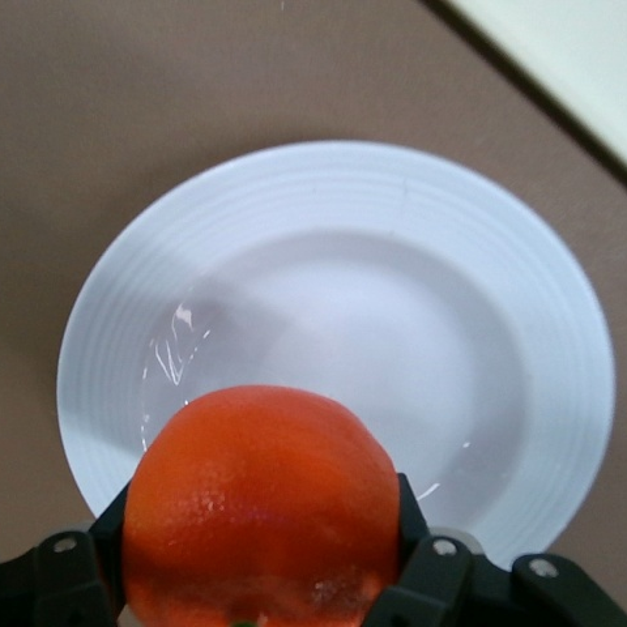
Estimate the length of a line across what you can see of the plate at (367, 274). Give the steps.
Real size ≈ 21.2 cm
Edge pixels: (75, 308), (613, 377)
Apparent size = √((613 - 75)² + (377 - 308)²) = 542 px
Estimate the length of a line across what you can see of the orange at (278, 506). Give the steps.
Real size ≈ 6.3 cm
Edge pixels: (126, 506), (397, 506)
Apparent size = 397 - 126 = 271 px
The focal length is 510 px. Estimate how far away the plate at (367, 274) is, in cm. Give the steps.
Distance from the camera = focal length × real size / apparent size = 510 × 21.2 / 542 = 19.9 cm
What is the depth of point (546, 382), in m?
0.21
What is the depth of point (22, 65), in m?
0.19
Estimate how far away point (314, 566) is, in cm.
10.6
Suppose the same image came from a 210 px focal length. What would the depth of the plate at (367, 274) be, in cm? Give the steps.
Distance from the camera = focal length × real size / apparent size = 210 × 21.2 / 542 = 8.2 cm
